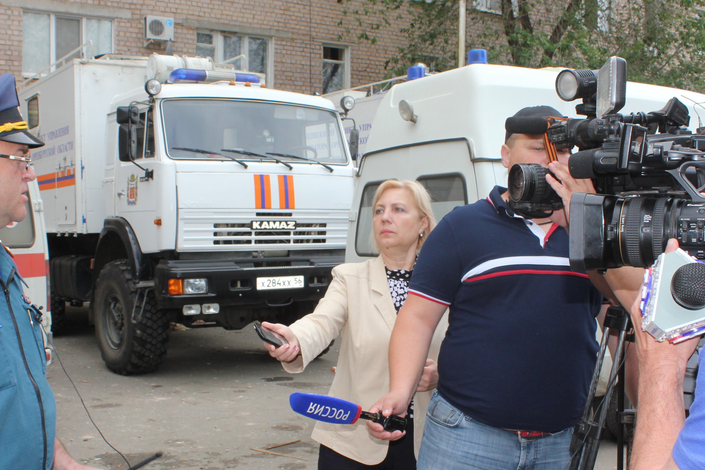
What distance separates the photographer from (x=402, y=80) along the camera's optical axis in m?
9.24

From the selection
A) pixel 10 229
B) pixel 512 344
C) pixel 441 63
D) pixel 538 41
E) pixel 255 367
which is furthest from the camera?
pixel 441 63

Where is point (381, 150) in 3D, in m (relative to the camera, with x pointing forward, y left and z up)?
(6.18, -0.22, 0.66)

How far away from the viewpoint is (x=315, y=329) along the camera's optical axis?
8.81 feet

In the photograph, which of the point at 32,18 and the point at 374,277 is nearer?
the point at 374,277

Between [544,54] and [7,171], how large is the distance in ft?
42.9

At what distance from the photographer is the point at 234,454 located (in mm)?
5468

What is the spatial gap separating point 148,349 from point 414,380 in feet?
18.7

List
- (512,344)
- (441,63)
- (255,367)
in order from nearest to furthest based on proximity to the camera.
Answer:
(512,344)
(255,367)
(441,63)

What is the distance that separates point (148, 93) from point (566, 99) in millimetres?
6156

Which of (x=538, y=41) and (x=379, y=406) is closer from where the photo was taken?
(x=379, y=406)

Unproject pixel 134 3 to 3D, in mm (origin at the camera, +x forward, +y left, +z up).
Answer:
(14767, 4007, 4245)

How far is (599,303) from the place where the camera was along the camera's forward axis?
8.52ft

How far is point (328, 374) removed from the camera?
8127 millimetres

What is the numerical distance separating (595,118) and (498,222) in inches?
23.0

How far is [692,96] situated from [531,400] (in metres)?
4.94

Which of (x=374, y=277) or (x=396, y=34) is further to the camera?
(x=396, y=34)

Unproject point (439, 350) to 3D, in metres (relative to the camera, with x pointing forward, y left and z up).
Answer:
(2.64, -0.29, -0.39)

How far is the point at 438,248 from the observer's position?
2506mm

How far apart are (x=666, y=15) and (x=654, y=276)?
14.1 metres

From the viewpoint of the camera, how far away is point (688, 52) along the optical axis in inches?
565

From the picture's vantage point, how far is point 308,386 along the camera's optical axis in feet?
24.9

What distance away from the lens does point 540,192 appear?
208 centimetres
